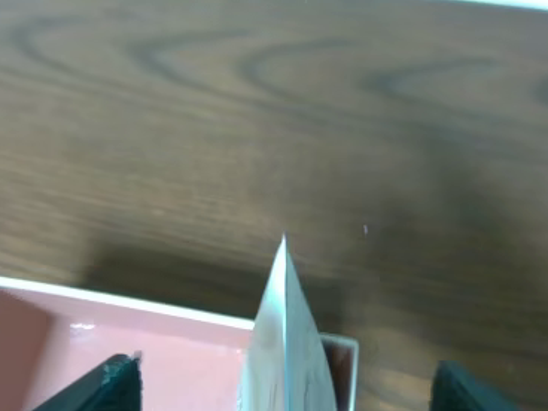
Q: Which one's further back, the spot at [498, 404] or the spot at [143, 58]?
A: spot at [143, 58]
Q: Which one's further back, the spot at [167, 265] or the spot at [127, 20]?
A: spot at [127, 20]
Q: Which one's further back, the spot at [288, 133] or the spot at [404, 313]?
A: spot at [288, 133]
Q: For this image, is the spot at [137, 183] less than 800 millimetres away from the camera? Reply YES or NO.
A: YES
